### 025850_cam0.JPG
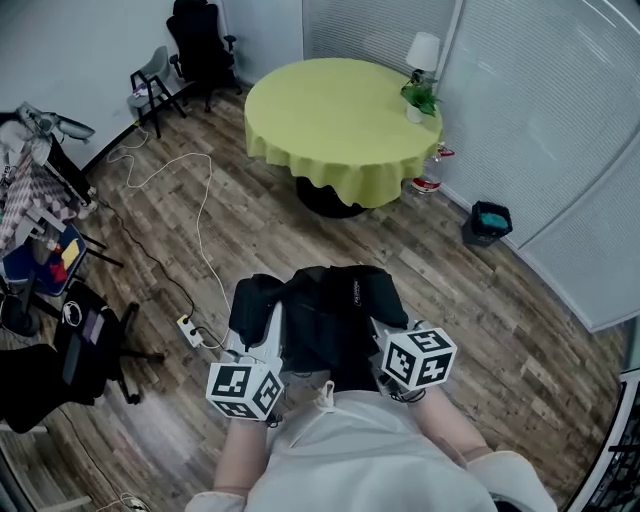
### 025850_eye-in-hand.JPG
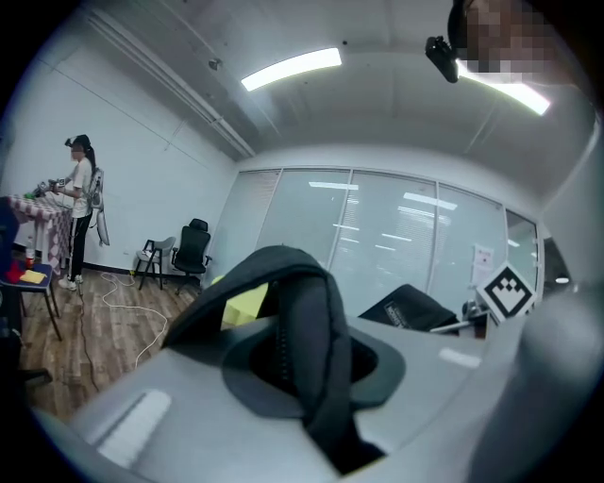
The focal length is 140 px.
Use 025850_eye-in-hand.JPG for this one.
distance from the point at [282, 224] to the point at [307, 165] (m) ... 1.0
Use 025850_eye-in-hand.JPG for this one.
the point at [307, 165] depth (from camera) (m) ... 2.0
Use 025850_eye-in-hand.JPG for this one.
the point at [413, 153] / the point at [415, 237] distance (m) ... 1.2
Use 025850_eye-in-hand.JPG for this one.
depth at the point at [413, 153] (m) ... 1.5
